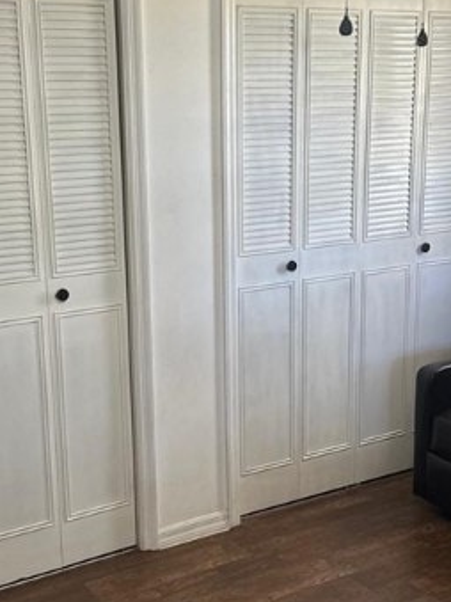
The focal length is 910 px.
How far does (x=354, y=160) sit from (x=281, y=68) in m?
0.52

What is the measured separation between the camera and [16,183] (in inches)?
120

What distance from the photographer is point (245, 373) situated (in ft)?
12.1

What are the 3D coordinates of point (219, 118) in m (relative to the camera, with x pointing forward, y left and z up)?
(3.36, 0.03, 0.67)

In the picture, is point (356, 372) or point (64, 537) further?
point (356, 372)

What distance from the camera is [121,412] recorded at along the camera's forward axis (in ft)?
11.2

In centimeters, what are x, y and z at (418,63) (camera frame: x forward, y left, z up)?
(392, -81, 100)

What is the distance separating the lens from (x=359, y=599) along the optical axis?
3.14m

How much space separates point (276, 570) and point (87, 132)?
173 centimetres

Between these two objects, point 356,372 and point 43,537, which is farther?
point 356,372

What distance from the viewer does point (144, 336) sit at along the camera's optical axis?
3.34 meters

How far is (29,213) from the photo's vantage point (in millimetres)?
3086

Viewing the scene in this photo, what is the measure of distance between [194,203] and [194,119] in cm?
30

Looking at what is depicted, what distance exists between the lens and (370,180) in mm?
3885

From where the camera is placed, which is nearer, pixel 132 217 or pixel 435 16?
pixel 132 217

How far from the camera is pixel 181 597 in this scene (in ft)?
10.3

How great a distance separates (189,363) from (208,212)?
579 millimetres

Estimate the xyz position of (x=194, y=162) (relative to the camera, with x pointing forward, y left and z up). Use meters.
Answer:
(3.35, 0.12, 0.51)

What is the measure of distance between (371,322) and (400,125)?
33.5 inches

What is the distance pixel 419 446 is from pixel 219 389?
35.9 inches

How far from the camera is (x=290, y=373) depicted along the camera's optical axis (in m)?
3.81
